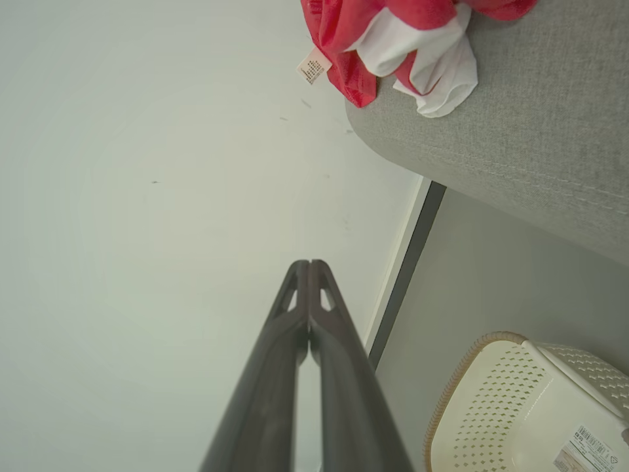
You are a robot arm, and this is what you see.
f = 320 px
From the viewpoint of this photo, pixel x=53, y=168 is 538 millimeters away.
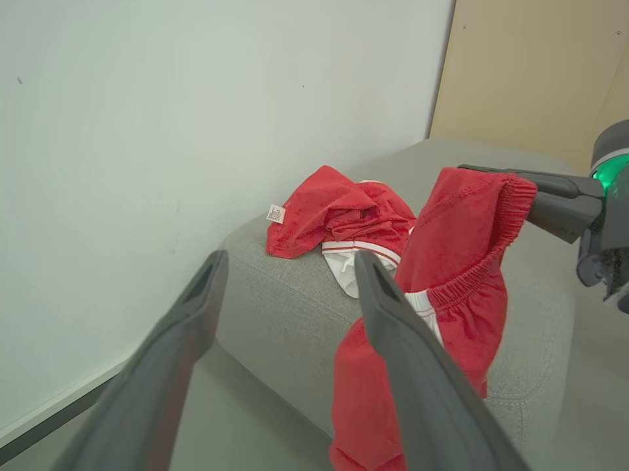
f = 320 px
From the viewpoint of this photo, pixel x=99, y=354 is 576 millimeters away.
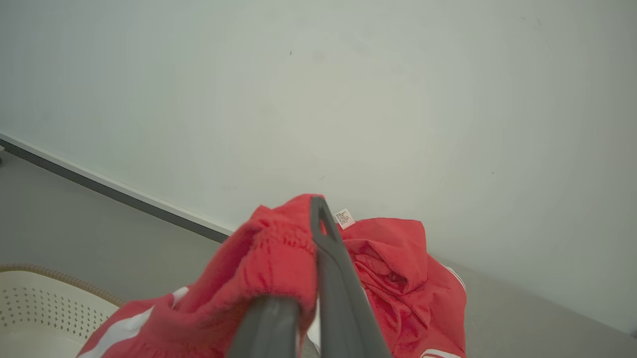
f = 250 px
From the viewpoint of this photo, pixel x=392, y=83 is 519 millimeters away.
